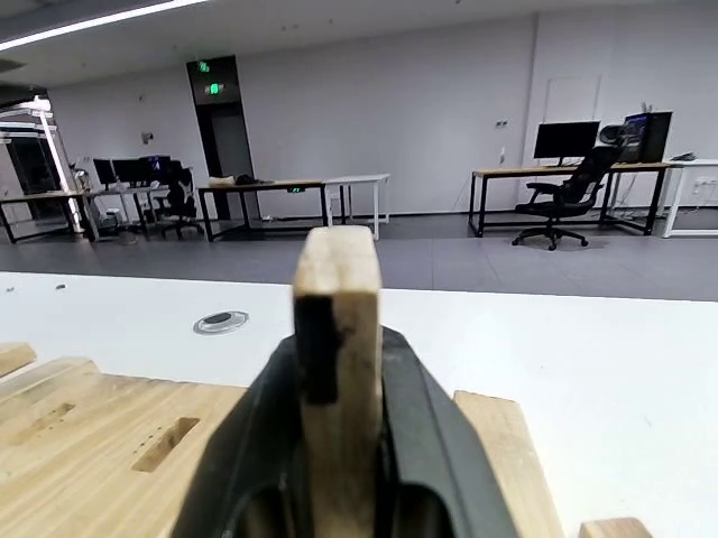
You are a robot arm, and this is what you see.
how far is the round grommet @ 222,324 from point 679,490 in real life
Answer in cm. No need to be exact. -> Going straight from point 679,490 to the round grommet @ 222,324 covers 35cm.
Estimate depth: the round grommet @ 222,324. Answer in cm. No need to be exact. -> The range from the camera to the round grommet @ 222,324 is 35cm.
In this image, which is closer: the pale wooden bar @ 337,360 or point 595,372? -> Of the pale wooden bar @ 337,360 and point 595,372, the shallower in depth is the pale wooden bar @ 337,360.
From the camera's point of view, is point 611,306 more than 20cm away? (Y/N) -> Y.
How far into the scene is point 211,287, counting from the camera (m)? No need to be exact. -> Looking through the camera, point 211,287 is about 0.44m away.
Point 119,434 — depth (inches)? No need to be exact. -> Measured from the camera, point 119,434 is 7in away.
